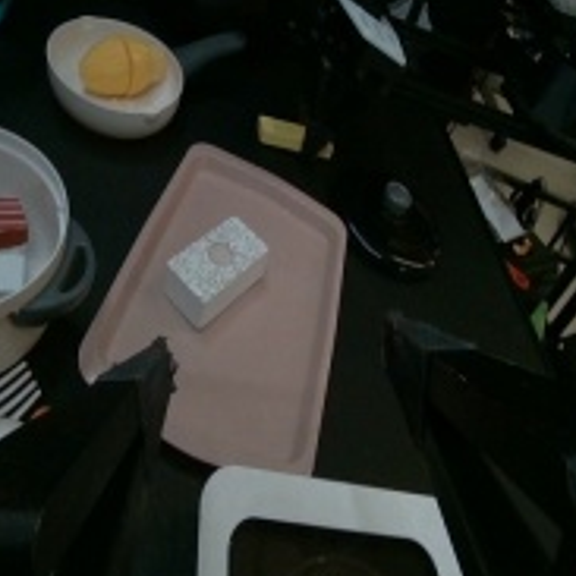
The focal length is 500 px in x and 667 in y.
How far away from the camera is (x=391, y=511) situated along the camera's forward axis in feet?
0.86

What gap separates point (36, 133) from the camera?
36.8 centimetres

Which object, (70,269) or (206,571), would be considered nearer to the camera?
(206,571)

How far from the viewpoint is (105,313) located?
296 mm

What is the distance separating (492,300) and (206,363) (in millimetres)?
292

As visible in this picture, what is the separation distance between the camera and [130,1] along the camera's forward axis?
520mm

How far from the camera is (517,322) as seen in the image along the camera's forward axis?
466 millimetres

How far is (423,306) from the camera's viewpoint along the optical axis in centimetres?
42.8

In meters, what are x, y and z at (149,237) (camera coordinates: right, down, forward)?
(-0.096, -0.026, 0.339)

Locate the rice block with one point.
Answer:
(212, 269)

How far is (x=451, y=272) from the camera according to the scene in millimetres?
471

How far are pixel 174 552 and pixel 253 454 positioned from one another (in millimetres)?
63

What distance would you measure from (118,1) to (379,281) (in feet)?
1.16

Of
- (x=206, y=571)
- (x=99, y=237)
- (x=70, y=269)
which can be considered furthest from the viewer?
(x=99, y=237)

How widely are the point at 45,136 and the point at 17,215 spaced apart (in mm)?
114

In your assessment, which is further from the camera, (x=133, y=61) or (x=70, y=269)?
(x=133, y=61)

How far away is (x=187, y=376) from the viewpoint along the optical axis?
0.31 meters

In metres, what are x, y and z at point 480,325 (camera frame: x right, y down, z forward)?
(0.169, 0.025, 0.443)
